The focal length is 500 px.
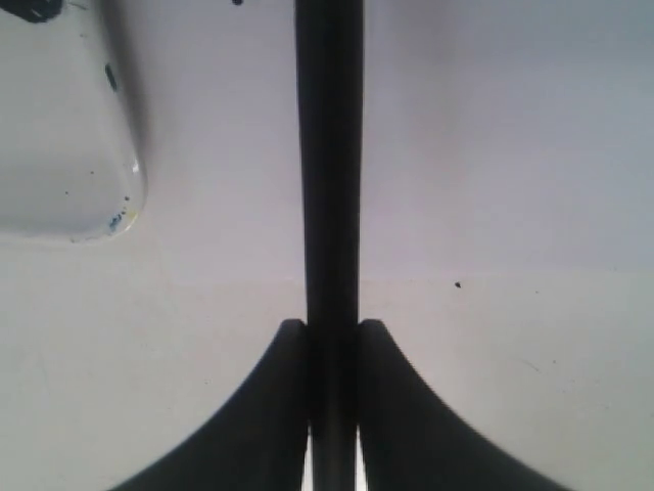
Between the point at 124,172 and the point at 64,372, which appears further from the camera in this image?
the point at 64,372

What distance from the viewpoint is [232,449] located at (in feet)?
0.225

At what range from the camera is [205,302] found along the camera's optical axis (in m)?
0.187

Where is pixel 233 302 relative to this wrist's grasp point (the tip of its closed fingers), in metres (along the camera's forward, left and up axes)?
(0.065, 0.035, 0.003)

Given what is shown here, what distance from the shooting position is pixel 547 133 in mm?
128

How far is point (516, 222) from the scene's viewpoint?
0.144m

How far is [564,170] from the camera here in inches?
5.22

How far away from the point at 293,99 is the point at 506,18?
0.182 feet

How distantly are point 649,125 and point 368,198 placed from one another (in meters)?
0.072

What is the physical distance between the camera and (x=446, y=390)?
187mm

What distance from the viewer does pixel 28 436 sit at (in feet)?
0.891

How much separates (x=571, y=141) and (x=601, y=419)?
0.360ft

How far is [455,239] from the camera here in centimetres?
15.1

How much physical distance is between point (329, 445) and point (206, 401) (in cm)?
12.7

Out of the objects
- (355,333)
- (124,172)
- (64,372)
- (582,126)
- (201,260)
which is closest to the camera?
(355,333)

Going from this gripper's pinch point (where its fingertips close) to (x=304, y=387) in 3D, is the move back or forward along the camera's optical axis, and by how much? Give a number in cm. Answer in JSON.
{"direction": "back", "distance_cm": 2.1}

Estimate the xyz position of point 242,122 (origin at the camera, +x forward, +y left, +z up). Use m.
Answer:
(0.143, 0.024, 0.029)

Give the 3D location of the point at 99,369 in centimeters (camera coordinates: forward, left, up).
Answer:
(22.4, 10.0, -6.5)

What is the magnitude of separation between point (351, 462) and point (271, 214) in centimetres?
7.6

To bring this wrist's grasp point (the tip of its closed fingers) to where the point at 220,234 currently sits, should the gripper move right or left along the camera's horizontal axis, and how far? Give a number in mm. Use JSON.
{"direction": "left", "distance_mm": 37}

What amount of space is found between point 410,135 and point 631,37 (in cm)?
5.3

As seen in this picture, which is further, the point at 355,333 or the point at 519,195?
the point at 519,195

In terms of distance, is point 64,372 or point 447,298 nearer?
point 447,298

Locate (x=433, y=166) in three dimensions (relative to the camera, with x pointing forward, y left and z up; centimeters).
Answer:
(13.9, -3.0, 1.6)

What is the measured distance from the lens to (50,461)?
0.283m

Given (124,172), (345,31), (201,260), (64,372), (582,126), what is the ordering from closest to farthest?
(345,31) < (582,126) < (124,172) < (201,260) < (64,372)

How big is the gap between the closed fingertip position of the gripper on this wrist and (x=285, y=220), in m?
0.053
